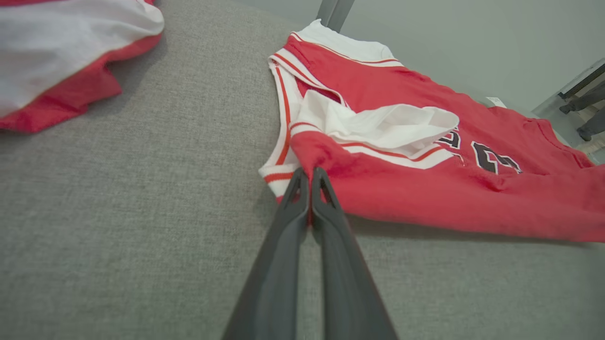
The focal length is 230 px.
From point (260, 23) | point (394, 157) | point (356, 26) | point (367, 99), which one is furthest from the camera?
point (356, 26)

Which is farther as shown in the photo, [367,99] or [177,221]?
[367,99]

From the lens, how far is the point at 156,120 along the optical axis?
0.14 meters

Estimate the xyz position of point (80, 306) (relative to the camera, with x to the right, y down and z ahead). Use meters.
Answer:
(-0.091, 0.059, 0.088)

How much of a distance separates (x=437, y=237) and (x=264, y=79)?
0.619 feet

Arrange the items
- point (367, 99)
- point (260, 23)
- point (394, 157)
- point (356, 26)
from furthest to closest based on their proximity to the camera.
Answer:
point (356, 26) > point (260, 23) > point (367, 99) > point (394, 157)

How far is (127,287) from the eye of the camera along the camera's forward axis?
0.318ft

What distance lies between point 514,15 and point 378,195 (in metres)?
0.87

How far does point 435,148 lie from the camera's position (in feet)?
0.68

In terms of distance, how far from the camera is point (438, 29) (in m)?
0.65

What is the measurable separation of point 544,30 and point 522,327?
0.95m

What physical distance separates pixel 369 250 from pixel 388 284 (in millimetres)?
22

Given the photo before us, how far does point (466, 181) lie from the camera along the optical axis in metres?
0.20

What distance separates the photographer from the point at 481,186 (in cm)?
20.8

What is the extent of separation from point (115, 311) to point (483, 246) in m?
0.24

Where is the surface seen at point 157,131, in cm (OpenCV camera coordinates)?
(-8.9, -2.0, 14.0)

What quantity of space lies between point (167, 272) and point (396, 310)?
126 mm

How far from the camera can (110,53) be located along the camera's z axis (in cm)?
12.0

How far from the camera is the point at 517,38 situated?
26.87 inches

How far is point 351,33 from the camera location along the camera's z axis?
637mm

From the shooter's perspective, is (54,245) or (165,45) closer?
(54,245)

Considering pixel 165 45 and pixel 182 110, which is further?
pixel 165 45

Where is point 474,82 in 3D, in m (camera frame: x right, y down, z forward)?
(0.615, -0.289, 0.806)
